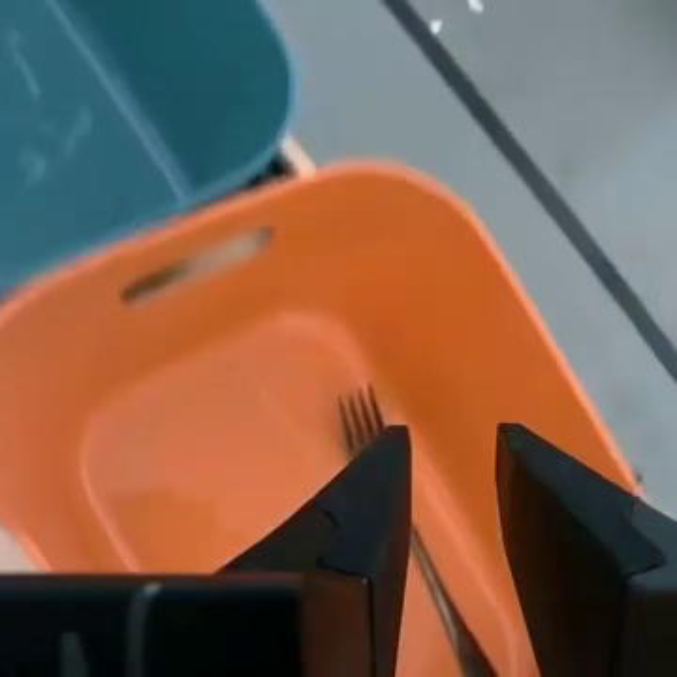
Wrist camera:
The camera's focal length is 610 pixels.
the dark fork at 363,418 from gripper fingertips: 20.9 cm
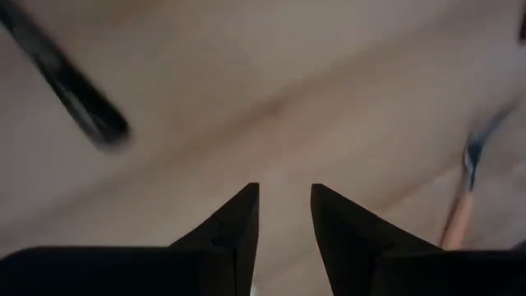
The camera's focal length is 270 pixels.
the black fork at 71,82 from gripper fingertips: 11.6 cm
